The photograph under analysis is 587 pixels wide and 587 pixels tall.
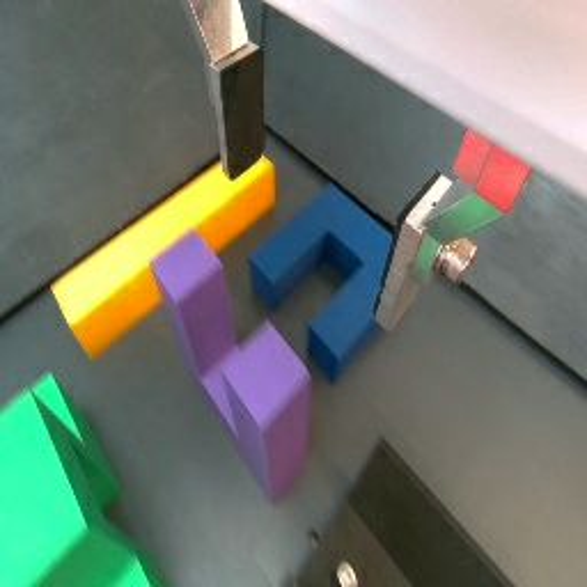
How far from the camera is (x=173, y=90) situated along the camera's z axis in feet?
1.197

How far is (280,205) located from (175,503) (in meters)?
0.226

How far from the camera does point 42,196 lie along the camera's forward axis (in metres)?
0.308

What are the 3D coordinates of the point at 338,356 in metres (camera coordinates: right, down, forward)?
(0.036, 0.032, 0.251)

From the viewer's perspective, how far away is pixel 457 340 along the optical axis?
11.40 inches

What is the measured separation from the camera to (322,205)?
321mm

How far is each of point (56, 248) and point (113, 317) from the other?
0.286 ft

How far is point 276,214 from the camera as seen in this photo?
0.359 metres

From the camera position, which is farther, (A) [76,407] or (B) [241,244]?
(B) [241,244]

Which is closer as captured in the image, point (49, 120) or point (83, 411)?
point (83, 411)

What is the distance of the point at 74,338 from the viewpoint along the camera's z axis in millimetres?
295

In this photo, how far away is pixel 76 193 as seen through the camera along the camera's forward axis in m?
0.323

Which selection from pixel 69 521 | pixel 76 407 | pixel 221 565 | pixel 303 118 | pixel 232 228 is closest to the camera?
pixel 69 521

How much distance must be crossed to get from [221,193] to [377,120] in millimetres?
149

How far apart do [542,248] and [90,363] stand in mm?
356

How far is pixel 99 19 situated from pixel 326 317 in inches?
11.55

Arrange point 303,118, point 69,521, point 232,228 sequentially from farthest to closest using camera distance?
1. point 303,118
2. point 232,228
3. point 69,521

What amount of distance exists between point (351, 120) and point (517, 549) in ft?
0.932

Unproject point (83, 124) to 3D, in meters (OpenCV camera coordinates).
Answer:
(-0.185, -0.117, 0.324)

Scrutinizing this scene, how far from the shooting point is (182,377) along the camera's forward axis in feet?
0.911

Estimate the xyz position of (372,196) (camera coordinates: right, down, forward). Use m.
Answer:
(0.084, -0.073, 0.350)

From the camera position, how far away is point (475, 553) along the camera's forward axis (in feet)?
0.613

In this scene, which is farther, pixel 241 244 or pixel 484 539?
pixel 241 244
